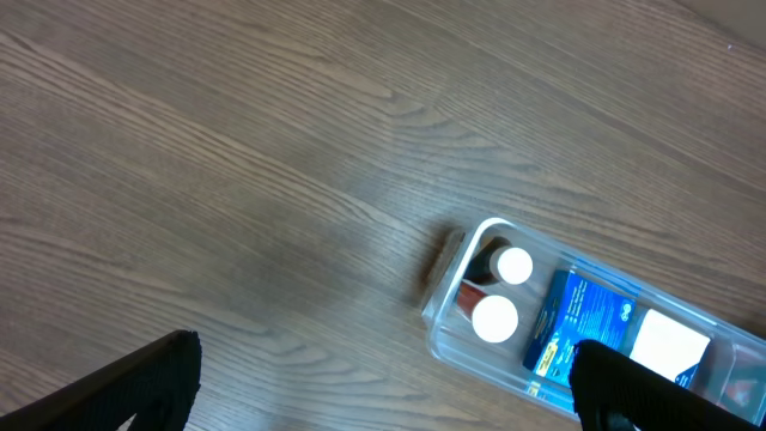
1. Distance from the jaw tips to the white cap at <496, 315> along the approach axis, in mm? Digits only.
152
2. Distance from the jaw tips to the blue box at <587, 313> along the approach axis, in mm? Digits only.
246
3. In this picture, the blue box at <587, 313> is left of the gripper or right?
right
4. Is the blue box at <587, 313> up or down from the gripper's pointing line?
down
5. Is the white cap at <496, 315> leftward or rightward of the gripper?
right
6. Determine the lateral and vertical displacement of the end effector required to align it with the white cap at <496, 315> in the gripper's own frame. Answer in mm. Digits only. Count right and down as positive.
[81, 117]
